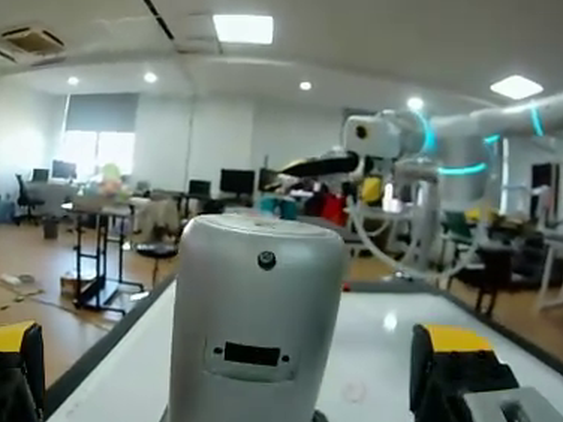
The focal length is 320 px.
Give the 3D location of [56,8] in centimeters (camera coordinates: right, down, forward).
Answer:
(-215.2, -201.9, 205.6)

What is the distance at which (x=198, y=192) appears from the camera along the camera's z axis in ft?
16.016

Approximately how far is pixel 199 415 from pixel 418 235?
240.9cm

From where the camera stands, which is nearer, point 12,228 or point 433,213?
point 433,213

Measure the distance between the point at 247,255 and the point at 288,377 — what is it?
0.117 ft

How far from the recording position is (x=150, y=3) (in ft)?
7.634

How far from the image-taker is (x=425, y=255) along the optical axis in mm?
2219

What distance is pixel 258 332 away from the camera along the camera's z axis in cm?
7.2

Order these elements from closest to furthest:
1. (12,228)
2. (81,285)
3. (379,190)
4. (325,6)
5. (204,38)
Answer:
(379,190), (81,285), (325,6), (204,38), (12,228)

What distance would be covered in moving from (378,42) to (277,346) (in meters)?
3.672

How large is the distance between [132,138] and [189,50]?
1.948 metres

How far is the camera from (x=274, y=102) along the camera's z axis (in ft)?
16.750

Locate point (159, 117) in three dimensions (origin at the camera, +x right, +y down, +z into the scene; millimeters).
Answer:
(-1972, -1535, 4759)

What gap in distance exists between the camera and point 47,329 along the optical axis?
1467 millimetres

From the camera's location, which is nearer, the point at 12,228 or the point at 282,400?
the point at 282,400

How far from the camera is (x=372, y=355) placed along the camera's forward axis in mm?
395

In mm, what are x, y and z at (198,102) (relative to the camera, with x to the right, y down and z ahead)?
(-1334, -1786, 4867)

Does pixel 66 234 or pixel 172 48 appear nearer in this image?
pixel 172 48

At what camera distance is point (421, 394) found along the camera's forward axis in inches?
2.82

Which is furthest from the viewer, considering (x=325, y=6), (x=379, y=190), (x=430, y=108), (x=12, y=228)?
(x=430, y=108)

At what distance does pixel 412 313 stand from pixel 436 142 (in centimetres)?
32.5

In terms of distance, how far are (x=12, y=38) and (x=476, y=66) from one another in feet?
18.775

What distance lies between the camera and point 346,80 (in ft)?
13.383
